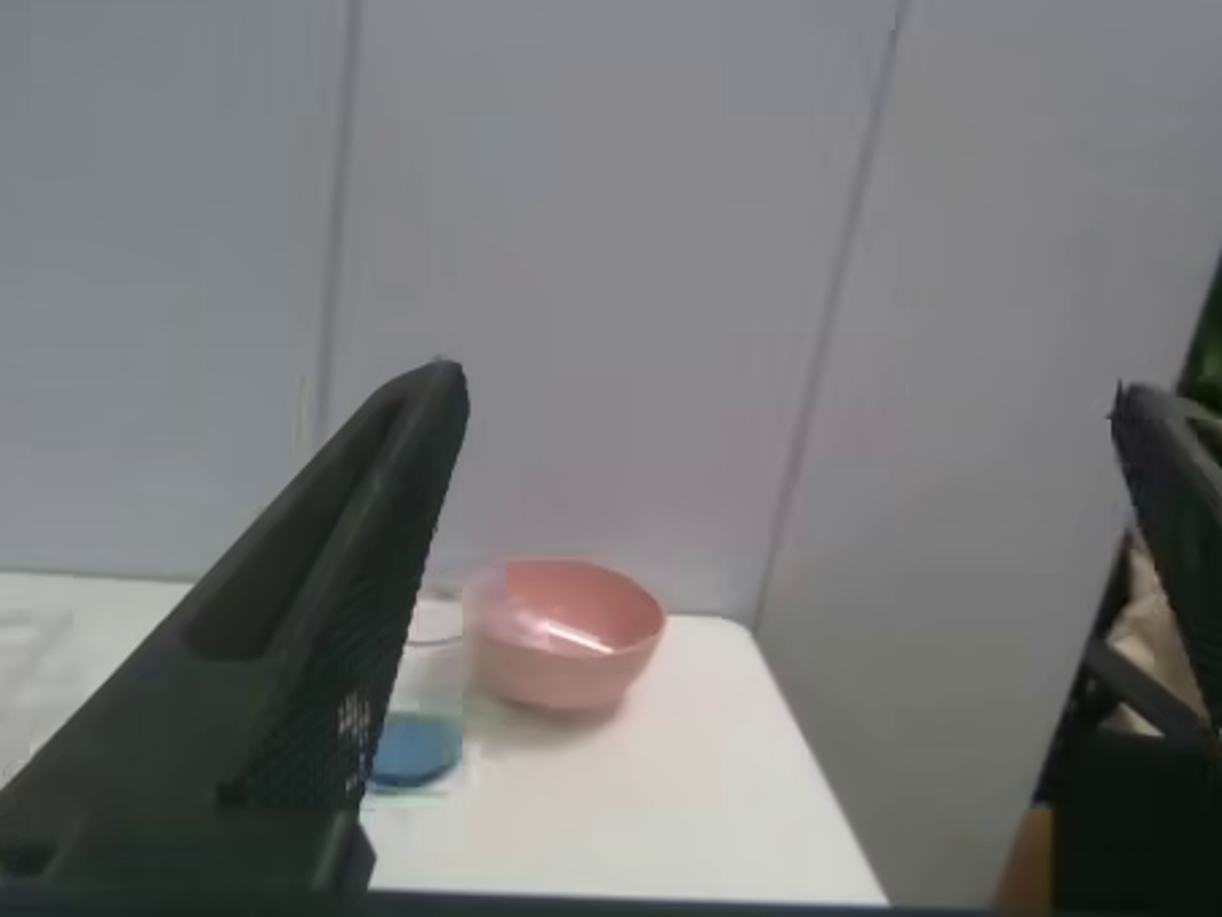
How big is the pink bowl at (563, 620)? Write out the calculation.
Actual size ≈ 14.5 cm
Edges: (471, 634), (661, 634)
Size in pixels = 661 - 471 = 190 px
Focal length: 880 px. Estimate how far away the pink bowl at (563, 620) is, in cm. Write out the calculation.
Depth = focal length × actual size / size in pixels = 880 × 14.5 / 190 = 67.2 cm
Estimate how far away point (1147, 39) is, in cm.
74.2
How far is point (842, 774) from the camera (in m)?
0.936
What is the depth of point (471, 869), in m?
0.492
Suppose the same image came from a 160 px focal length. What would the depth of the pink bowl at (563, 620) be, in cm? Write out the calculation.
Depth = focal length × actual size / size in pixels = 160 × 14.5 / 190 = 12.2 cm
